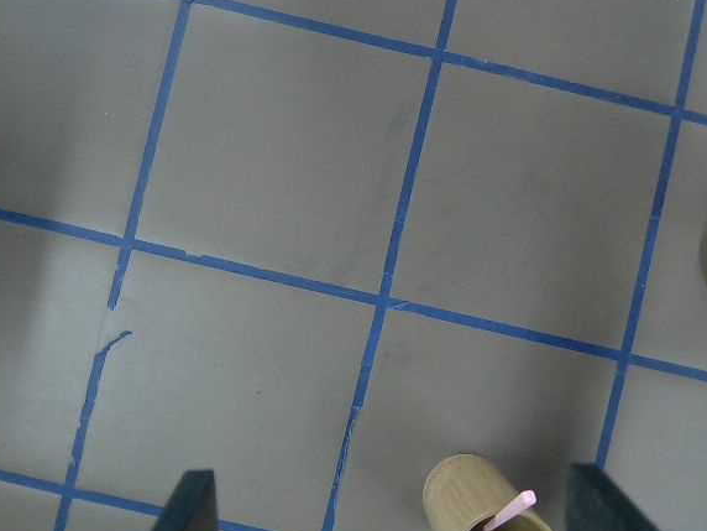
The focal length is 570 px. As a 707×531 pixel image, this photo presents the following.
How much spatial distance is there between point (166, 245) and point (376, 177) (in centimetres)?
20.5

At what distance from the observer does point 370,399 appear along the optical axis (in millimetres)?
537

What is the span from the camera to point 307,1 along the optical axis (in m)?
0.538

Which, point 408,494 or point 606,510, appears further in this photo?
point 408,494

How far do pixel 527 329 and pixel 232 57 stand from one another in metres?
0.374

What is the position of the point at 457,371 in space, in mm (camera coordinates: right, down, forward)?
(98, 100, 540)

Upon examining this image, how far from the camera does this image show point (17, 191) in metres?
0.528

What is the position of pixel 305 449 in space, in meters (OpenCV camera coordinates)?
(-0.044, 0.172, 0.534)

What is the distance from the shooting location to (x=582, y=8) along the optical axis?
0.547m

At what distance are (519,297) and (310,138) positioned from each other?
0.246 meters

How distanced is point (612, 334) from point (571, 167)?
16.2cm

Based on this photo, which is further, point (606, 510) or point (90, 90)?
point (90, 90)

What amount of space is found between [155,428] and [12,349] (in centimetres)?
15.1

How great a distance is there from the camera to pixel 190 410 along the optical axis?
0.531m

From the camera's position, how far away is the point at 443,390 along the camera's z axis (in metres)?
0.539

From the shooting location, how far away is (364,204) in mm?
538

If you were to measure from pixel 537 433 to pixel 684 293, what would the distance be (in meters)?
0.192

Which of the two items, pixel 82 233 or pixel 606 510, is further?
pixel 82 233

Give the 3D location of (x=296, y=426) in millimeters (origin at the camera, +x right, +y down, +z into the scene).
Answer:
(-54, 150, 534)

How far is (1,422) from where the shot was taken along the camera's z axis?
526 millimetres

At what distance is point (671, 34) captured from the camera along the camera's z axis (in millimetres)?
549
